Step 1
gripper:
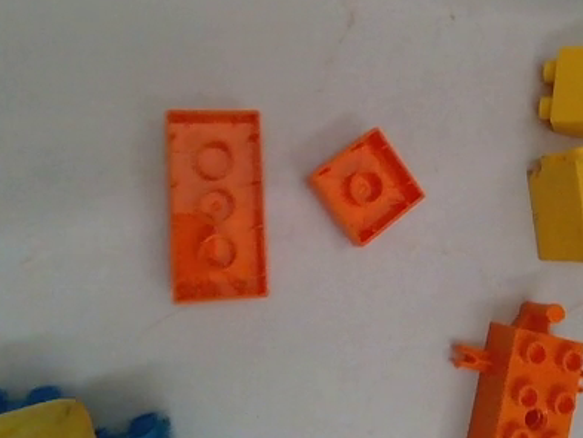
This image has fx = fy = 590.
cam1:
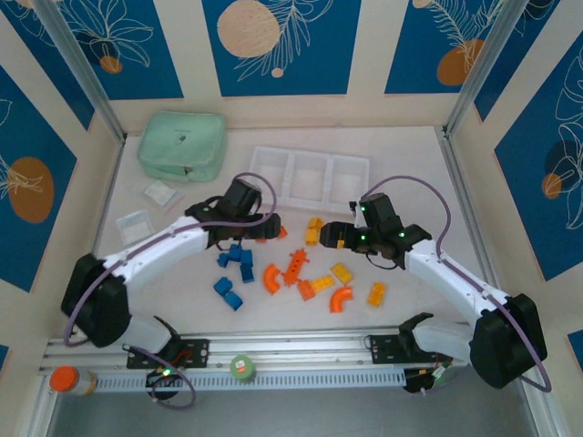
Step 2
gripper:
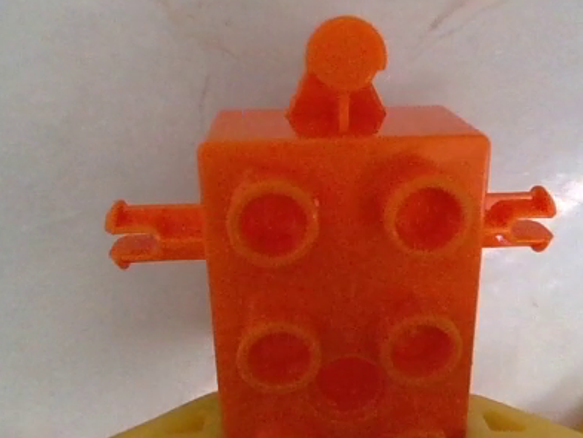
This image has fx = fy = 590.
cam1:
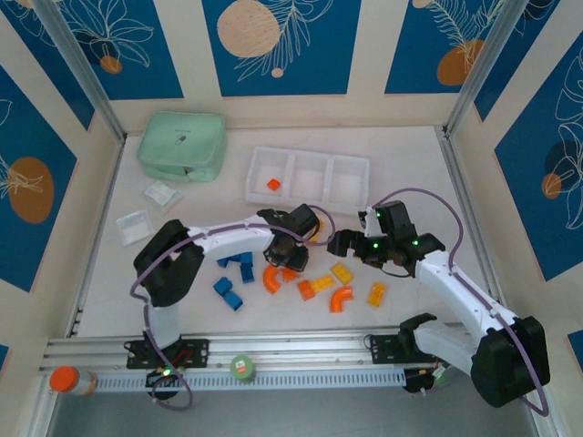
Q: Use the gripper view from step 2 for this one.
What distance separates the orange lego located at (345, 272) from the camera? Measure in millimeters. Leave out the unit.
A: 64
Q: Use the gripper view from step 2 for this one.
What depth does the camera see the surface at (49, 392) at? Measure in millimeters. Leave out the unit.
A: 114
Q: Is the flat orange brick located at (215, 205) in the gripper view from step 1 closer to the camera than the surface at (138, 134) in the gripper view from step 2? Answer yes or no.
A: No.
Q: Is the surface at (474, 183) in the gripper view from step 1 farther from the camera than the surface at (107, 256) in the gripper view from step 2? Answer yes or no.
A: Yes.
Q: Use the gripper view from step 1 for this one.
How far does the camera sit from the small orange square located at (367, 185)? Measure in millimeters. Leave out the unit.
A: 213
